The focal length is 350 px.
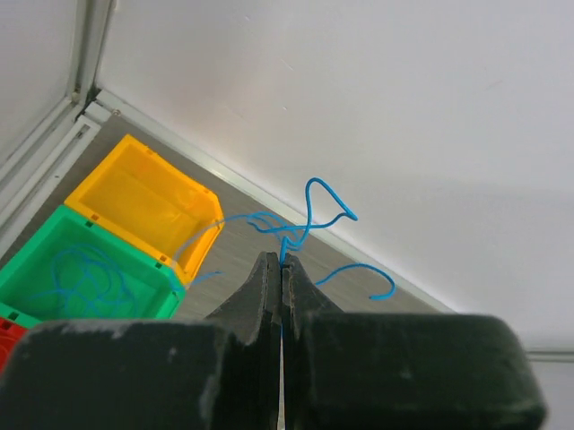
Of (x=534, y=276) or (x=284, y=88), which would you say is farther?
(x=534, y=276)

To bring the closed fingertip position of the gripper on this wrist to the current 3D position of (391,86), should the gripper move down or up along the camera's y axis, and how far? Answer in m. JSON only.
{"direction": "up", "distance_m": 0.169}

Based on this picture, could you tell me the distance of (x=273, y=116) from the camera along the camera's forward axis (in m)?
0.497

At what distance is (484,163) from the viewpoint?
463mm

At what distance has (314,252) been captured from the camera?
2.184ft

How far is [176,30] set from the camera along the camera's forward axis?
420 mm

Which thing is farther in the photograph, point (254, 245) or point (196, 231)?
point (254, 245)

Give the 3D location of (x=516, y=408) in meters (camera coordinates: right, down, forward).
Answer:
(0.019, 0.016, 0.029)

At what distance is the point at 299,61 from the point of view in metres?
0.411

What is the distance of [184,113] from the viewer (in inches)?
21.37

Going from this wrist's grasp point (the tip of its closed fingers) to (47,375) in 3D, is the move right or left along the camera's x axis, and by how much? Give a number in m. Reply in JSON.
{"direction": "left", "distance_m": 0.018}

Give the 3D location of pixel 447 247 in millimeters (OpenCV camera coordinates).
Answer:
(298, 57, 652)

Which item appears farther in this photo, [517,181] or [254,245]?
[254,245]

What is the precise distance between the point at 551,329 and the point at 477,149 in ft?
2.087

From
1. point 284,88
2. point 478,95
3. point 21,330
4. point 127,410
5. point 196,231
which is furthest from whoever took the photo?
point 196,231

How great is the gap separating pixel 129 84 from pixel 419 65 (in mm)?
407

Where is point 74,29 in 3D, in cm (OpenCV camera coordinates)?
(-24.7, -21.8, 40.4)

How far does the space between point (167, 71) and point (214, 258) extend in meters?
0.278

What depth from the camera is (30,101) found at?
41.7cm

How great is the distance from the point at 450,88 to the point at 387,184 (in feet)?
0.622

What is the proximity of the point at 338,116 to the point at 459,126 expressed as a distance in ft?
0.489

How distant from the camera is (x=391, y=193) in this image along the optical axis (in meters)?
0.567

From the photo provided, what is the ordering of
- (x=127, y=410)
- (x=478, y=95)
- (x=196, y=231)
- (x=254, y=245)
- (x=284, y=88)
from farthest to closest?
(x=254, y=245) → (x=196, y=231) → (x=284, y=88) → (x=478, y=95) → (x=127, y=410)

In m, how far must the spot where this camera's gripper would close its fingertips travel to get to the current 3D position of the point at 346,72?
0.324

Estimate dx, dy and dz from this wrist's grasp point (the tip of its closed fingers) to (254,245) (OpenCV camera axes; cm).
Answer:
(-5.3, 2.9, 44.6)

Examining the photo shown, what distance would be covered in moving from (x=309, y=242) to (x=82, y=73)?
0.451 meters

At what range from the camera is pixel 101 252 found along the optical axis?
0.427 metres
